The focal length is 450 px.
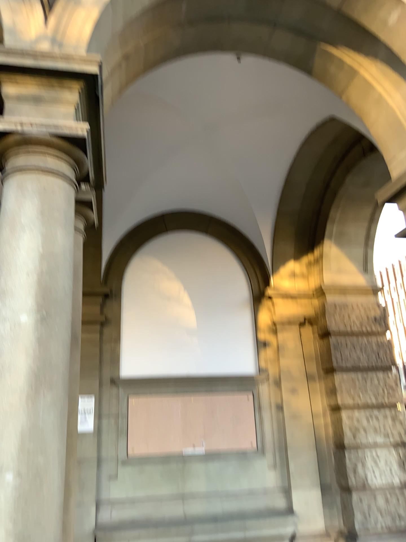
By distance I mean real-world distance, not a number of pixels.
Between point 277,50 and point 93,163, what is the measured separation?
2310 mm

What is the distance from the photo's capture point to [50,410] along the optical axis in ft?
6.34

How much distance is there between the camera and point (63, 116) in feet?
7.83

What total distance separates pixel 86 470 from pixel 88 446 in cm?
12

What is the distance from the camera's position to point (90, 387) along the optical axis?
274 centimetres

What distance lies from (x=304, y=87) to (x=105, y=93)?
2.12m

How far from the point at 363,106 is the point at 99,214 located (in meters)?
2.56

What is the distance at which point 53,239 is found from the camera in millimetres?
2135

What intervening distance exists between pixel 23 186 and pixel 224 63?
114 inches

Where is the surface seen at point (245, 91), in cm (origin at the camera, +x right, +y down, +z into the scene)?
(45, -182, 468)

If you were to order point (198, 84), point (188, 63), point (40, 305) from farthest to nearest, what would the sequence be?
point (198, 84) > point (188, 63) > point (40, 305)

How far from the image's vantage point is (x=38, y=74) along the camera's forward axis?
236 cm

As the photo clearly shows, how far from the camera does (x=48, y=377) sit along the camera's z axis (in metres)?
1.94

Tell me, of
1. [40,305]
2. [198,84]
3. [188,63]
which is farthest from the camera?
[198,84]

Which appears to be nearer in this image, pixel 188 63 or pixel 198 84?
pixel 188 63

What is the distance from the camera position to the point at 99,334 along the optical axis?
286cm

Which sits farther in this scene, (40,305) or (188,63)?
(188,63)

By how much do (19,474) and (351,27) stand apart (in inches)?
153

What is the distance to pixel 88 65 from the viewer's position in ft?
7.85

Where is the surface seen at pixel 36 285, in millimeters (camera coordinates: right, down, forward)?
(-745, 92, 2010)

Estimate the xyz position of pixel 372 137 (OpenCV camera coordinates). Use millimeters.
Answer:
(1569, -1176, 4137)

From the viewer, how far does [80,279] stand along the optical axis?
297 cm
